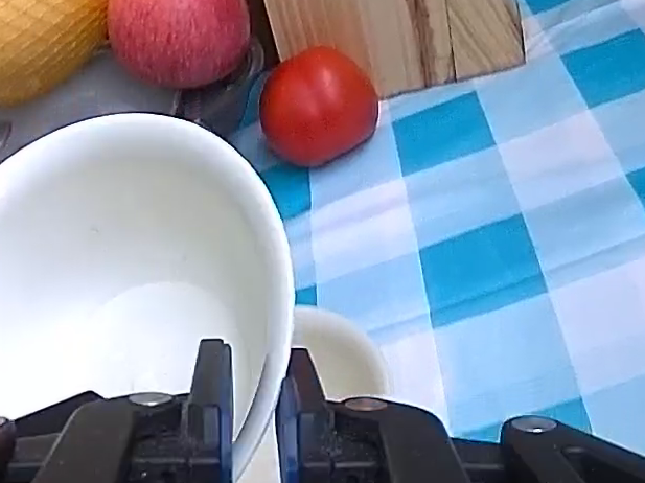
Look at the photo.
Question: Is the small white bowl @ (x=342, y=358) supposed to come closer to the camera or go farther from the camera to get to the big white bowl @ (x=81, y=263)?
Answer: closer

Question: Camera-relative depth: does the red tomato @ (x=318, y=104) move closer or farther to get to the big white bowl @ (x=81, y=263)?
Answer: closer

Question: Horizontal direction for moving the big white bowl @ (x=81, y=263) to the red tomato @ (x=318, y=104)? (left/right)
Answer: right

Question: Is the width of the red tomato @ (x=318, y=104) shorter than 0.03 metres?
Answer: no

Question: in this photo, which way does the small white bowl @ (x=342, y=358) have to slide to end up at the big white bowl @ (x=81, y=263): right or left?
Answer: left

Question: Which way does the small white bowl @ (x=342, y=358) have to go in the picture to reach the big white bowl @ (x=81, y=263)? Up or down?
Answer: up

